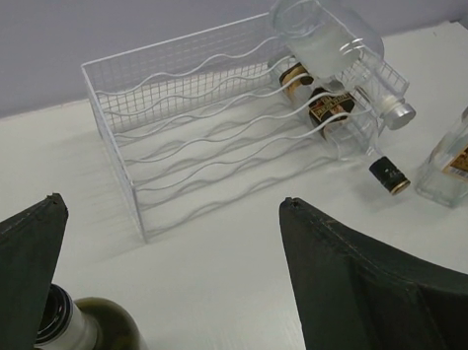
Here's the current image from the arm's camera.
If a torch held at the camera lights two identical objects, which ends up lit more weakly, the bottle at (90, 346) or the dark cap at (392, 178)?
Answer: the dark cap
A cursor meant for the bottle at (90, 346) was placed on the dark cap at (392, 178) by mistake. Which direction, as seen in this photo, corrects it: left or right?
Answer: left
In image coordinates where x increases rightward, what sign, positive or negative, does the horizontal displacement from the bottle at (90, 346) to the dark cap at (392, 178) have?
Answer: positive
Measuring in pixels up from the bottom edge of the photo, is the bottle at (90, 346) at a lesser height than the dark cap at (392, 178)?
Answer: yes
